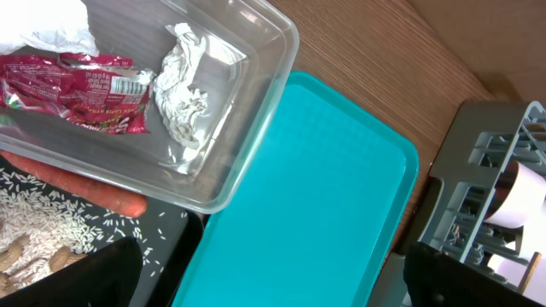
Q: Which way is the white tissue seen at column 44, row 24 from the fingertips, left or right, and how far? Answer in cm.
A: For the white tissue seen at column 44, row 24: 19 cm to the left.
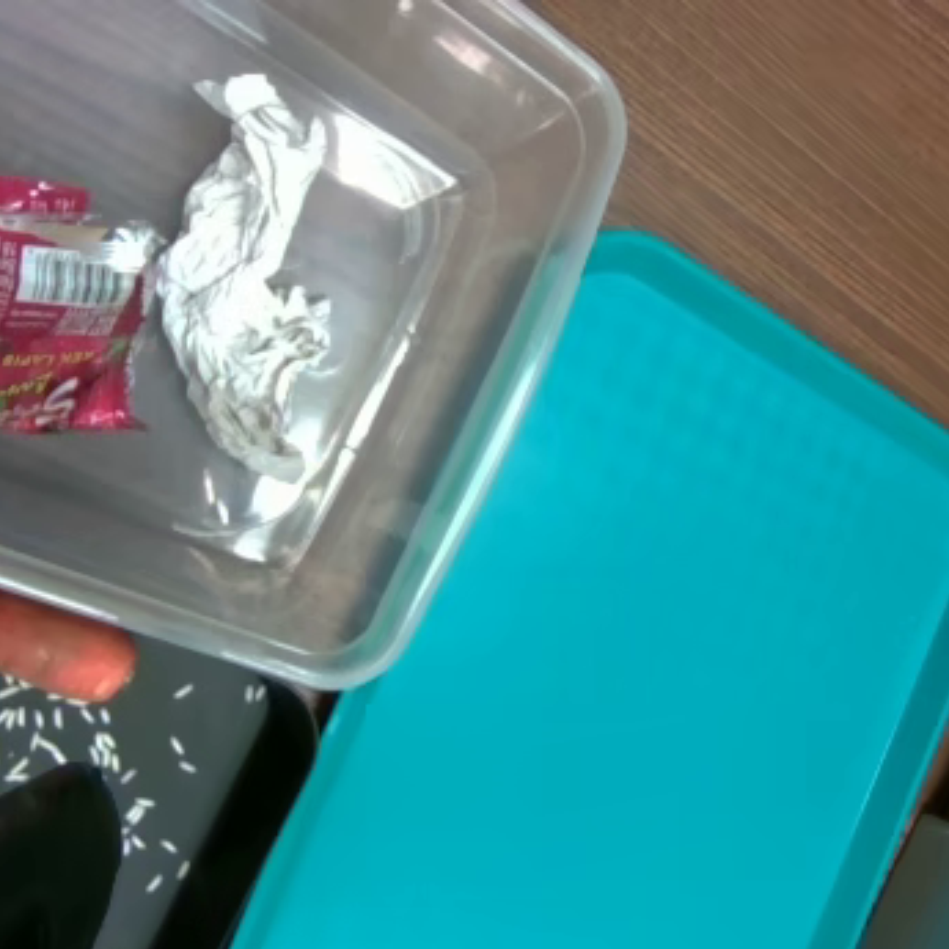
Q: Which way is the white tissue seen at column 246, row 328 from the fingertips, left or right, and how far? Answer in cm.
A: For the white tissue seen at column 246, row 328: 9 cm to the left.
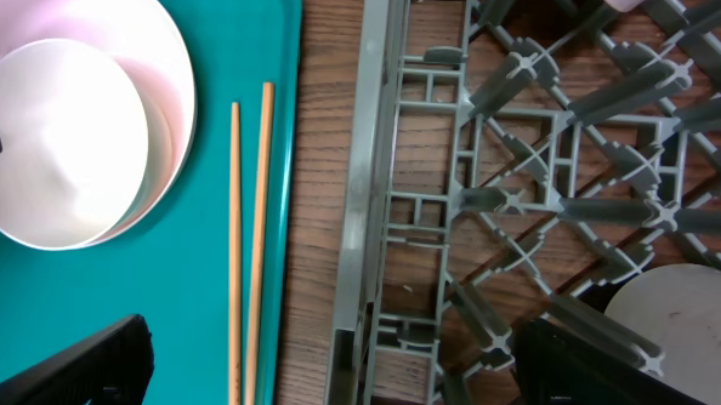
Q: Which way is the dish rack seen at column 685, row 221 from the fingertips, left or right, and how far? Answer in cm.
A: For the dish rack seen at column 685, row 221: 18 cm to the right.
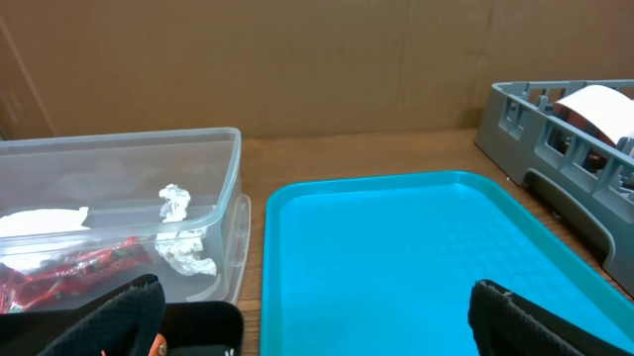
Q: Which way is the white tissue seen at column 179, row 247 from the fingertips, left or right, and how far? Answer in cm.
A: For the white tissue seen at column 179, row 247: 10 cm to the left.
